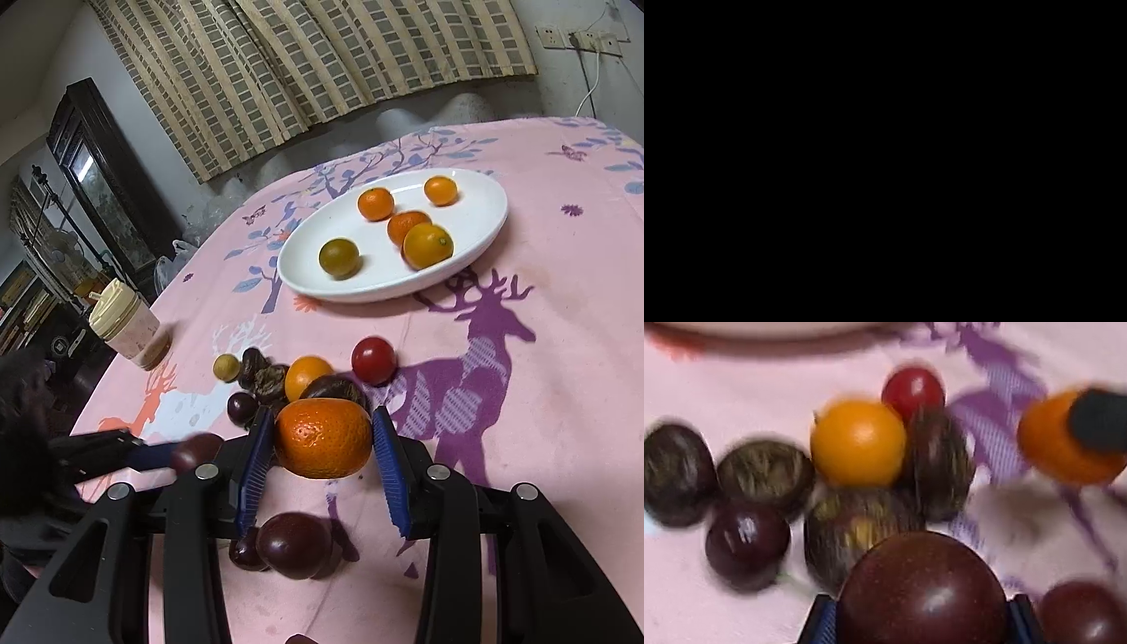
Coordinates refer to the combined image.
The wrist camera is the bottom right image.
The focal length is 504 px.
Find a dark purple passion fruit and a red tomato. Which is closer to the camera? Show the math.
Dark purple passion fruit: pixel (922, 614), depth ≈ 10.7 cm
Red tomato: pixel (911, 390), depth ≈ 21.6 cm
Depths: 10.7 < 21.6
Closer: dark purple passion fruit
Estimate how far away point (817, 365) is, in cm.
24.4
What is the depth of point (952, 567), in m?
0.12
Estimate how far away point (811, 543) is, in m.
0.16
